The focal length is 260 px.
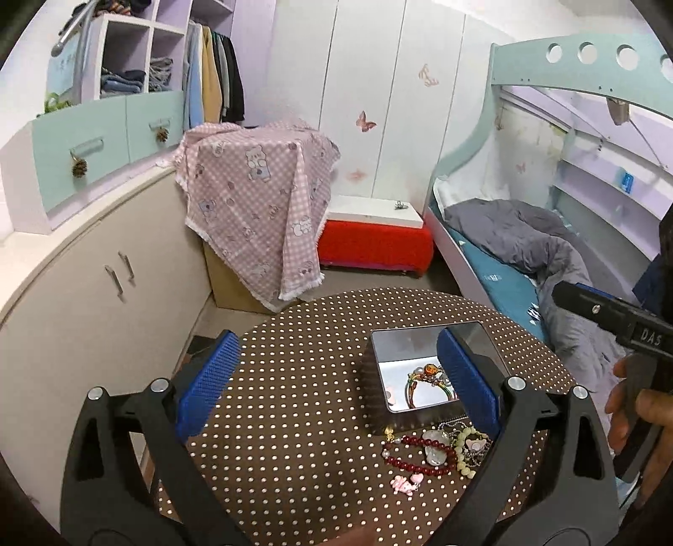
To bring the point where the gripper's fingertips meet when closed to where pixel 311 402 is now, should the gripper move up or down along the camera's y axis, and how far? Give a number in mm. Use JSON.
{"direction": "down", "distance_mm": 116}

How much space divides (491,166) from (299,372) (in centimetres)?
183.2

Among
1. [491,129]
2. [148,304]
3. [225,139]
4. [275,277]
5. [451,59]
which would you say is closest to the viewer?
[148,304]

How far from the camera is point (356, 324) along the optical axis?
34.6 centimetres

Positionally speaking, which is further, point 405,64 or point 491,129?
point 491,129

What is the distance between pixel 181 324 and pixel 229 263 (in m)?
0.34

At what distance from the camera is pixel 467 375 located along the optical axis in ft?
0.26

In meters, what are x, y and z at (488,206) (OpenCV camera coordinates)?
(0.901, -0.324, 1.354)

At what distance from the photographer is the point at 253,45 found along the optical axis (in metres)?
1.03

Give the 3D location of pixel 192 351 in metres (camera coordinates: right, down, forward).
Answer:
(-0.658, 0.414, 0.994)

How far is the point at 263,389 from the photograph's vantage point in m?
0.25

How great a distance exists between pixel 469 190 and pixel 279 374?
1727 millimetres

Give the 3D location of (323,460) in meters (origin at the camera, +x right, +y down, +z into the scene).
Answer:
(-0.013, 0.189, 0.192)

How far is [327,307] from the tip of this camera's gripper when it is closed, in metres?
0.24

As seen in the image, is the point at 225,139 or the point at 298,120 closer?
the point at 225,139

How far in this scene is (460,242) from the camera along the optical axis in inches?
47.98

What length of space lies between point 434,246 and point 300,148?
1.09 metres

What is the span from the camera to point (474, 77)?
3.854ft

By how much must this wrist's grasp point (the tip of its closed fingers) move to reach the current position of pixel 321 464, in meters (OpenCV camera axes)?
(-0.015, 0.157, 0.057)

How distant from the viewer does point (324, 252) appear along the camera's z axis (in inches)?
58.43

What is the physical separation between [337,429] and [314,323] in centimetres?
15.0

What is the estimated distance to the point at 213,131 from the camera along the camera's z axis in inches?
34.88

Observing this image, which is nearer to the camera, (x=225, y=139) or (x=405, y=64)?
(x=225, y=139)

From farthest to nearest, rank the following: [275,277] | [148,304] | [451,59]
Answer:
1. [451,59]
2. [275,277]
3. [148,304]

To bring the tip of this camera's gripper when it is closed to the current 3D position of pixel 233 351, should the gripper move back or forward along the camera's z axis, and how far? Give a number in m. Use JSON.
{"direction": "back", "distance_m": 0.025}

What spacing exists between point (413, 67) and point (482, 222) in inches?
39.45

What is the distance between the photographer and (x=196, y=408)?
0.07m
